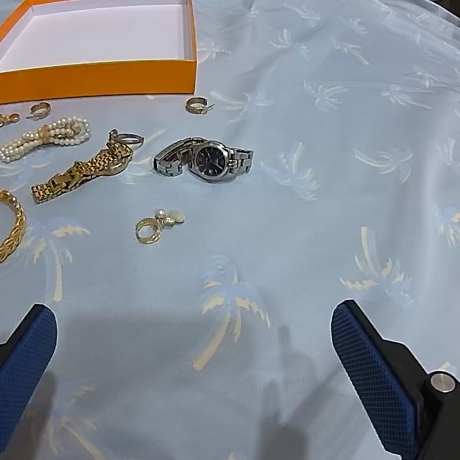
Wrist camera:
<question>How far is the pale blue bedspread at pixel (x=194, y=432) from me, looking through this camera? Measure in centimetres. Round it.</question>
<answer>13 centimetres</answer>
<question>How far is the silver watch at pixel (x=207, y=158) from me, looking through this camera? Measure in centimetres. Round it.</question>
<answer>22 centimetres</answer>
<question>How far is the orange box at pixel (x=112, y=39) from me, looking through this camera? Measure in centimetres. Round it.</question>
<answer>34 centimetres</answer>
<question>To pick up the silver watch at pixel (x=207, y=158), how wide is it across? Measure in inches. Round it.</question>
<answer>1 inch</answer>
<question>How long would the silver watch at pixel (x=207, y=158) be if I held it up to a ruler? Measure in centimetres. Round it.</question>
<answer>6 centimetres</answer>
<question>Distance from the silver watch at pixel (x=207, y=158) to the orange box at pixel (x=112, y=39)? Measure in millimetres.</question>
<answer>212 millimetres</answer>
